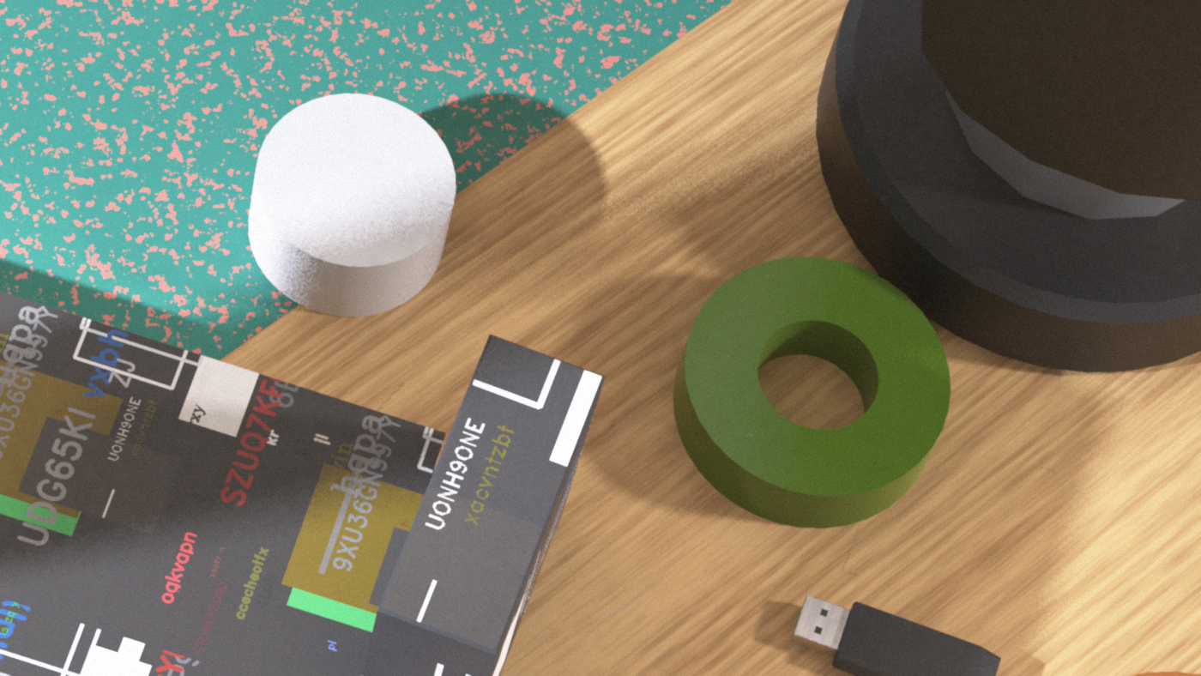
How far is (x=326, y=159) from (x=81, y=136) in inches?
2.79

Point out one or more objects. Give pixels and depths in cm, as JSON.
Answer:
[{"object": "cap", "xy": [351, 204], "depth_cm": 109.1}, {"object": "plug", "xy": [886, 643], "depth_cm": 107.5}]

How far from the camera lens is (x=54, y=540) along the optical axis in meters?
1.040

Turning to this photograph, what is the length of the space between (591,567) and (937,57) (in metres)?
0.158

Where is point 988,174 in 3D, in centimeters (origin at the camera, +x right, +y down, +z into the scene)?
(10.2, -4.3, 111.5)

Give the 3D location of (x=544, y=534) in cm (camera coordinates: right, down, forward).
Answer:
(-1.3, 4.6, 99.8)

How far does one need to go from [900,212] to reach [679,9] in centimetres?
10.0

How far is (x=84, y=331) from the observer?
1.068 metres

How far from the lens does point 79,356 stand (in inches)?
41.91

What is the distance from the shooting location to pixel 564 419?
1.012 metres

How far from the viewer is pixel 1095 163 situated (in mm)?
1059

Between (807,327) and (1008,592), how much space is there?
0.284ft

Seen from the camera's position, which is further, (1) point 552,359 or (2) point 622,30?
(2) point 622,30

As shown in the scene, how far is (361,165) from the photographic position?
1097 mm

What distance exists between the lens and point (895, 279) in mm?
1126

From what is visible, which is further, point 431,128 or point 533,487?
point 431,128

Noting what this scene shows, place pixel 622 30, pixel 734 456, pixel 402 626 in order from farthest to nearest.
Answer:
pixel 622 30
pixel 734 456
pixel 402 626

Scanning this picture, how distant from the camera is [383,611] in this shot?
38.66 inches
